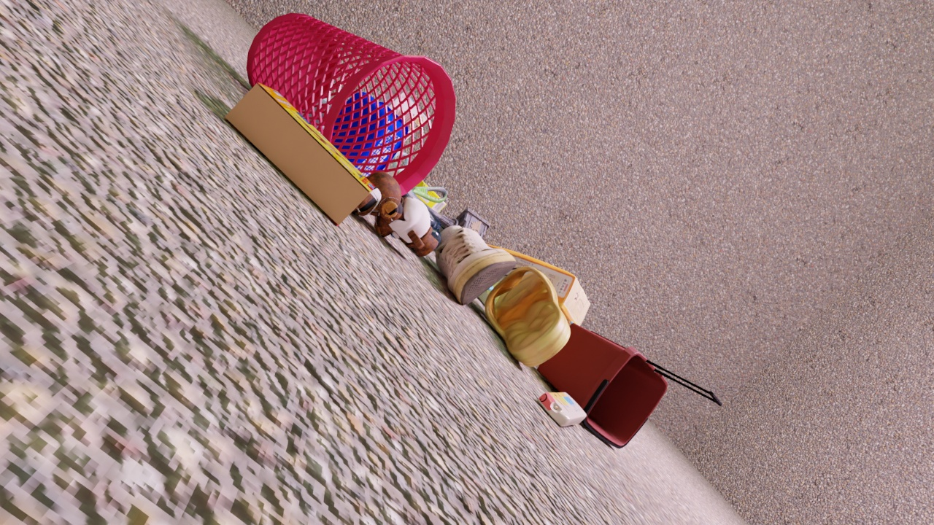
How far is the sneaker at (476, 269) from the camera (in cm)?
89.6
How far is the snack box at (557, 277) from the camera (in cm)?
125.3
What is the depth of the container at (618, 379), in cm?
87.9
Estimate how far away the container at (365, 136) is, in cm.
94.6
